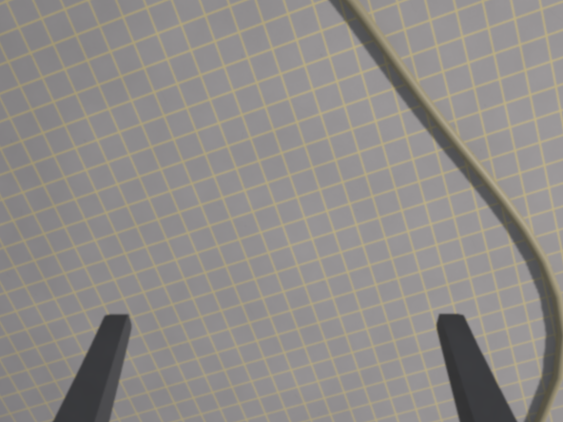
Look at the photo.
nearer the camera? the surface at column 533, row 327 or the surface at column 211, row 17 The surface at column 211, row 17.
Tell me the distance from the camera to the surface at column 29, row 82. I need it in cm. 33.4 cm.
Straight-line distance, the surface at column 533, row 327 to the surface at column 190, row 32, in cm? 30.2 cm.
How far is the surface at column 29, row 82 away from the surface at column 121, row 242, in cm? 11.6 cm.
What depth does the camera see the surface at column 121, row 242 at, in cm? 36.7 cm.
